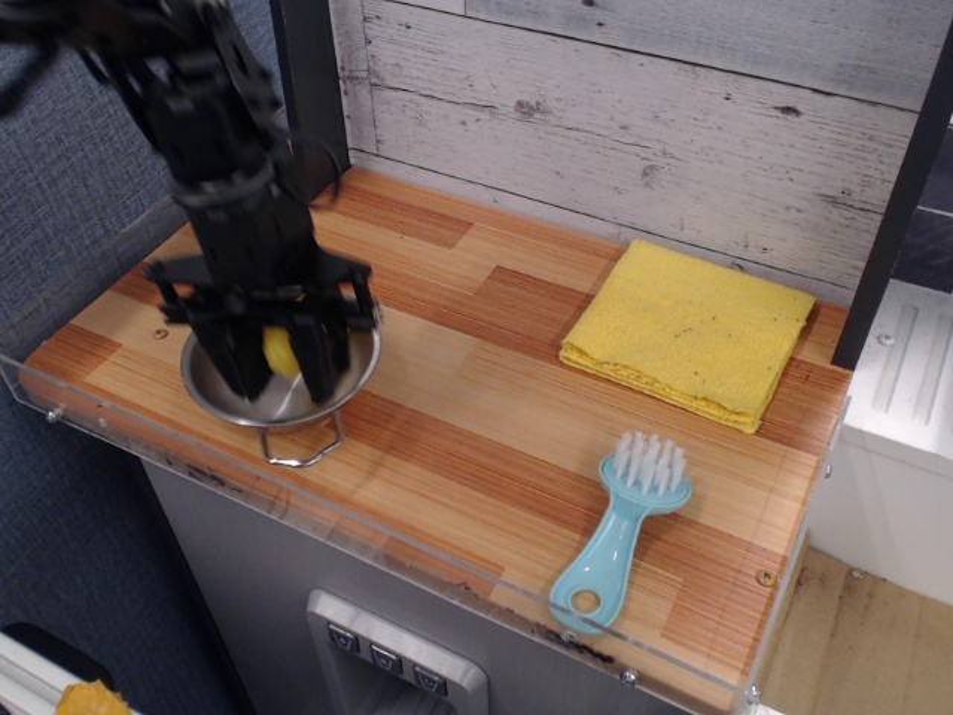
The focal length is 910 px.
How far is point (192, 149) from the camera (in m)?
0.335
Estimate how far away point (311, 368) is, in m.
0.390
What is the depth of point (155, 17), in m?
0.271
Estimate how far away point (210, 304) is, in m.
0.390
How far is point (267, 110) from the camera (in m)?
0.351
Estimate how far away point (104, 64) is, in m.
0.315
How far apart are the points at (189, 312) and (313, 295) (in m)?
0.057
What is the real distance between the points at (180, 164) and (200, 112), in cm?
2.4
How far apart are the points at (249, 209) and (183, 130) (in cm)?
3.7
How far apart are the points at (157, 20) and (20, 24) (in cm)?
3.8
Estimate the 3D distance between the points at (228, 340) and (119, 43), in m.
0.141
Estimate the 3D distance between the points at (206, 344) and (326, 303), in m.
0.060
